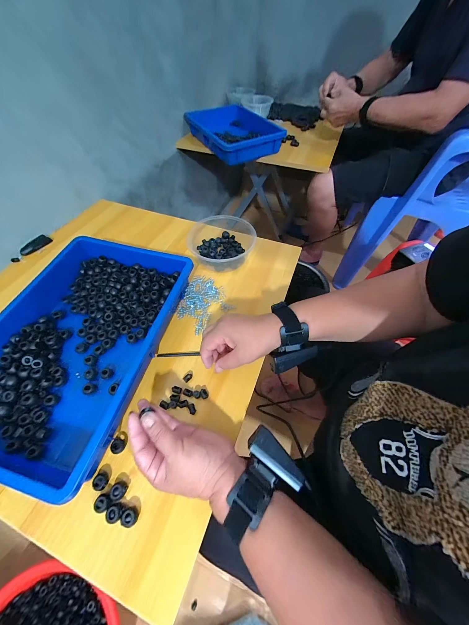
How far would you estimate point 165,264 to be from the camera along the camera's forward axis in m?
0.422

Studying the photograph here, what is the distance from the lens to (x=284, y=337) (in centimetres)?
27.5

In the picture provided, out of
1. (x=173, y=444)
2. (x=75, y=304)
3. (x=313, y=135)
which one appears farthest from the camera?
(x=313, y=135)

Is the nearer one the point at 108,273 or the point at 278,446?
the point at 278,446

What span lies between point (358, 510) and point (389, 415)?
0.136 metres

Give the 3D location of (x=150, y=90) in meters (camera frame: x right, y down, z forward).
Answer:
(-0.235, -0.624, 0.626)

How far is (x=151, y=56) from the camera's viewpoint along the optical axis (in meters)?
0.605

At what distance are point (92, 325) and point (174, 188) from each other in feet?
2.201

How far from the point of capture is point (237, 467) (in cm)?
24.2

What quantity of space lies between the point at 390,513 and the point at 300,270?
866 mm

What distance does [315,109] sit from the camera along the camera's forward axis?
0.785 m

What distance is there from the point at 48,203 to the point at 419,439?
30.01 inches

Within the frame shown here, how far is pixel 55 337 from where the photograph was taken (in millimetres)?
353

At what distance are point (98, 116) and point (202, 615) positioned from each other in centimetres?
117.6

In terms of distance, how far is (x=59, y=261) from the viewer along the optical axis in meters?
0.402

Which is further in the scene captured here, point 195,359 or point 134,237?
point 134,237

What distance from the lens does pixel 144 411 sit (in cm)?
25.8

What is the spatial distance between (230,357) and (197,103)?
100.4 cm

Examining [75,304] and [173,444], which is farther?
[75,304]

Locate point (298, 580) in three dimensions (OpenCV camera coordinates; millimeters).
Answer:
(50, 210, 175)

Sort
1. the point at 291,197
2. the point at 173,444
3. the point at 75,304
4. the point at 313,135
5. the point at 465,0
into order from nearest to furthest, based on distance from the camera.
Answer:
the point at 173,444 → the point at 75,304 → the point at 465,0 → the point at 313,135 → the point at 291,197

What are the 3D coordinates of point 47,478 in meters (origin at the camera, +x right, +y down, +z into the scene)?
(-0.206, 0.182, 0.245)

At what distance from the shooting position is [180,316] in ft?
1.316
